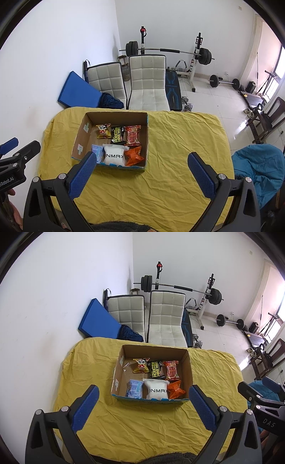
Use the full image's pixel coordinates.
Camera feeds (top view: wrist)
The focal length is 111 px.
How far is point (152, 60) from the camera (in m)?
1.011
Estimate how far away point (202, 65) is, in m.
1.870
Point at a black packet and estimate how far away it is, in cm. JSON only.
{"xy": [117, 136], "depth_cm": 54.6}
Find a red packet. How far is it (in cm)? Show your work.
Position in the image: (132, 135)
Edge pixels: (132, 125), (133, 145)
Size in pixels = √((133 − 132)² + (145 − 125)²) = 20 px
Physical size ≈ 10.2 cm
Distance = focal length × physical size / size in pixels = 111 × 10.2 / 20 = 56.6 cm
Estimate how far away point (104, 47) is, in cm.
124.1
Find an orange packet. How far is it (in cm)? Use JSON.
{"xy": [133, 156], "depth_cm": 45.1}
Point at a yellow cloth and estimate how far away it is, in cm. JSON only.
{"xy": [169, 169], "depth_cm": 46.1}
